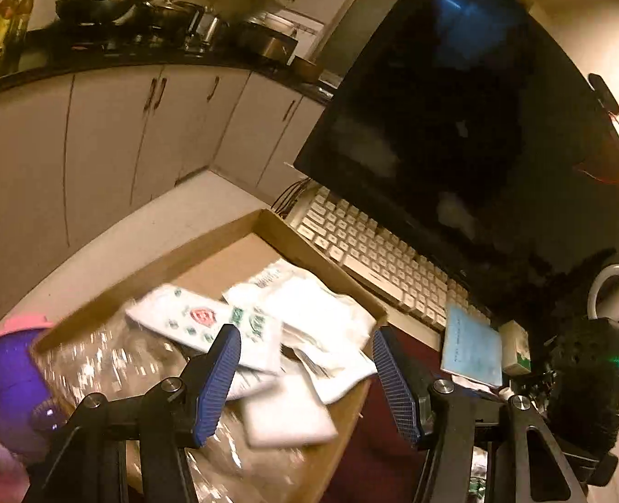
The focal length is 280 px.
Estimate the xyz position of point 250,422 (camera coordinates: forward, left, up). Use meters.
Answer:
(0.163, 0.039, -0.114)

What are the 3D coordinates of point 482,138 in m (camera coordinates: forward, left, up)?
(0.326, -0.247, 0.164)

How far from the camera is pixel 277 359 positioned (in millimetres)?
198

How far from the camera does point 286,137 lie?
150.8cm

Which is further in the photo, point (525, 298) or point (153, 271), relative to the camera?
point (525, 298)

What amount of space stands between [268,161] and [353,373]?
155.1 cm

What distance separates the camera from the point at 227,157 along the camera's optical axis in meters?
1.644

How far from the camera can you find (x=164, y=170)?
1.152 metres

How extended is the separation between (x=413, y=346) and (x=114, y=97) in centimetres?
95.3

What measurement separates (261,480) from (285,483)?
1.9 cm

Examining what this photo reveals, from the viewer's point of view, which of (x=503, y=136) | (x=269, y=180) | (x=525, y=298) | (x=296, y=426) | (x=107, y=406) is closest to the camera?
(x=107, y=406)

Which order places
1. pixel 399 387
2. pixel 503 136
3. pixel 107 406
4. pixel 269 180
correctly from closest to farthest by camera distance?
pixel 107 406, pixel 399 387, pixel 503 136, pixel 269 180

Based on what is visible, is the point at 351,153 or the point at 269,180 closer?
the point at 351,153

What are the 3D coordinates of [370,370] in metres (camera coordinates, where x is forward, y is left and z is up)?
(0.222, -0.052, -0.100)

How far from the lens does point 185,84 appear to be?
895 mm

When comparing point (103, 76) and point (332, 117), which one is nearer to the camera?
point (332, 117)

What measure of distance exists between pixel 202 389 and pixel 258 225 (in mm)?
281

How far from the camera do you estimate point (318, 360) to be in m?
0.217

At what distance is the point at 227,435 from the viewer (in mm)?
156

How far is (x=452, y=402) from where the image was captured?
0.214ft

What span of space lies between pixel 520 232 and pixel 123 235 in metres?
1.308

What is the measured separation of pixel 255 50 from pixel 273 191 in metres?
0.892

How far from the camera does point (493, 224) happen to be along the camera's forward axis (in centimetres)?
39.2
